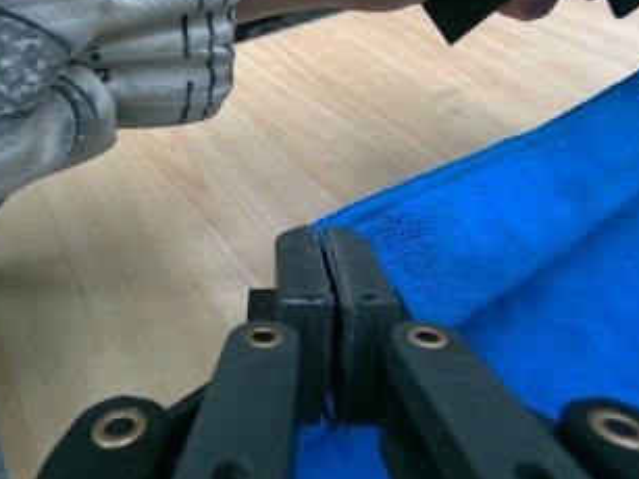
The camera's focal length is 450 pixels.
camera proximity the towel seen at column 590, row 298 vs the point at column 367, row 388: The point at column 367, row 388
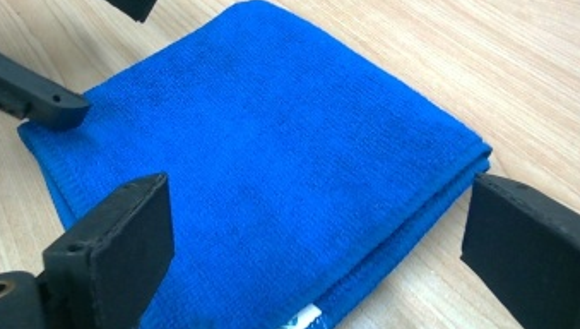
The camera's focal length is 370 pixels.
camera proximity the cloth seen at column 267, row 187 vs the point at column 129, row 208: The point at column 129, row 208
